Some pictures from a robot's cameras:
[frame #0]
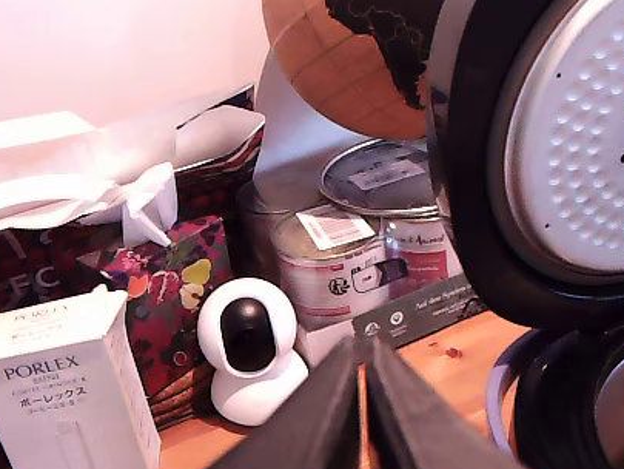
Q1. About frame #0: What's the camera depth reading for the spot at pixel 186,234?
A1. 553mm

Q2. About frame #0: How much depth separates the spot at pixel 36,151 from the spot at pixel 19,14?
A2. 91mm

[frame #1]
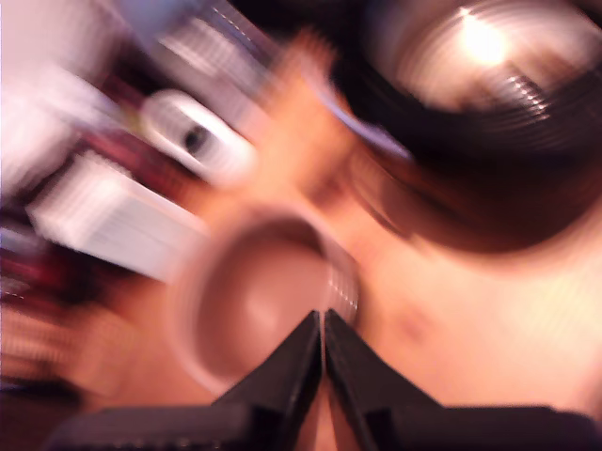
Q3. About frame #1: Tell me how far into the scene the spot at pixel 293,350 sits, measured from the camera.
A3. 103mm

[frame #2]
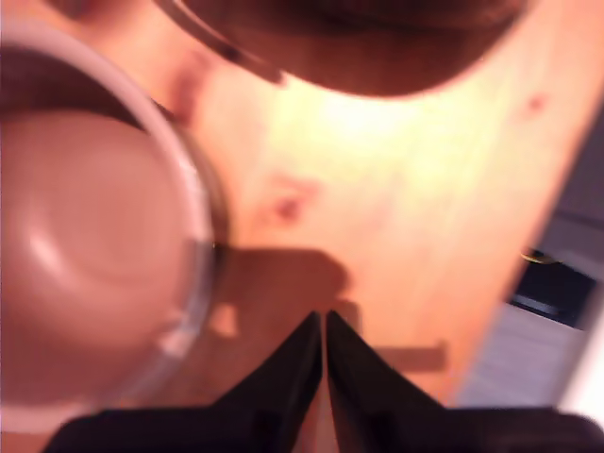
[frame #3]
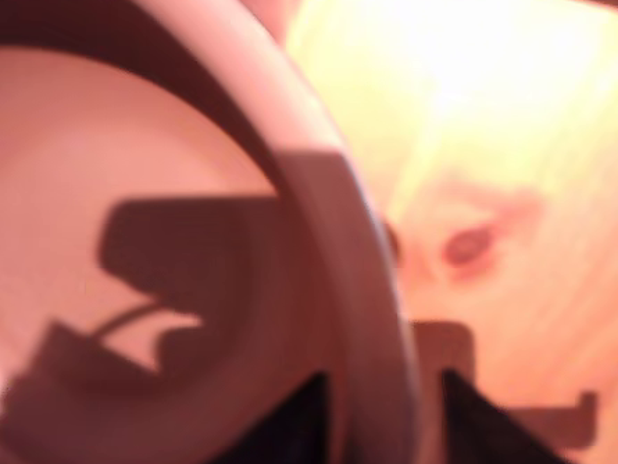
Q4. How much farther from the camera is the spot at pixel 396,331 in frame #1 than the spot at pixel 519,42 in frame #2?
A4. 147mm

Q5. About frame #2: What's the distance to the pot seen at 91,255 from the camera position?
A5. 274mm

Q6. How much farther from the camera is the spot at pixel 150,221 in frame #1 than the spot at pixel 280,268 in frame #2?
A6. 236mm

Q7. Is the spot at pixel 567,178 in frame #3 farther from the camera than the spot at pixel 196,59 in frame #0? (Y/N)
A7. N

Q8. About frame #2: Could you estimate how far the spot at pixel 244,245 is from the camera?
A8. 295mm

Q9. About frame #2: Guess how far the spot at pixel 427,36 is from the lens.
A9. 274mm

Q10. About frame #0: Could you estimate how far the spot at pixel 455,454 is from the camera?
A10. 88mm

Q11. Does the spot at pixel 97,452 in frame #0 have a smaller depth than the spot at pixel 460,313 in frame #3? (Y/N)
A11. N

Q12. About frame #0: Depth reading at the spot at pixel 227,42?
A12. 707mm

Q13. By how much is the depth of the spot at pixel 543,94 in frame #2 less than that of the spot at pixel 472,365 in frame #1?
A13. 99mm

